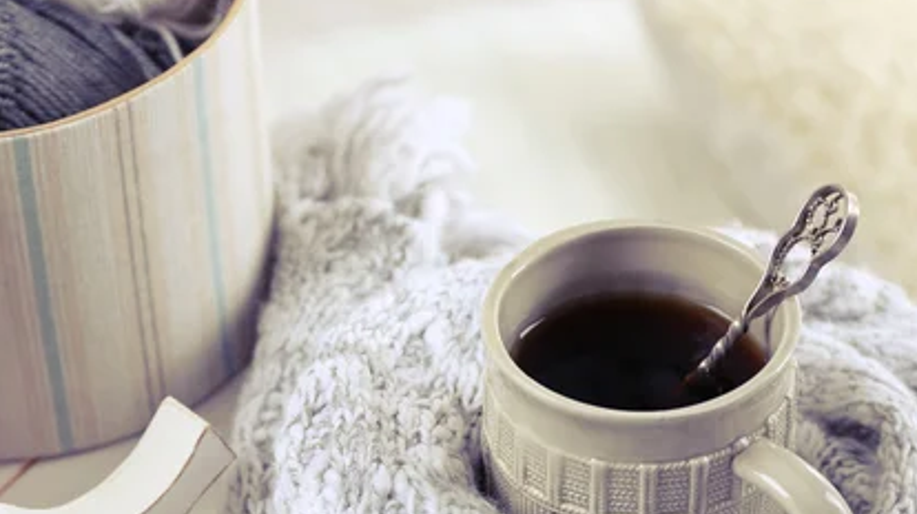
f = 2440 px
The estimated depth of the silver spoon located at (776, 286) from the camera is 65 centimeters.
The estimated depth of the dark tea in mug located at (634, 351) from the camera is 68 centimeters.
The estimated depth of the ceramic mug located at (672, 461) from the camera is 64 centimeters.
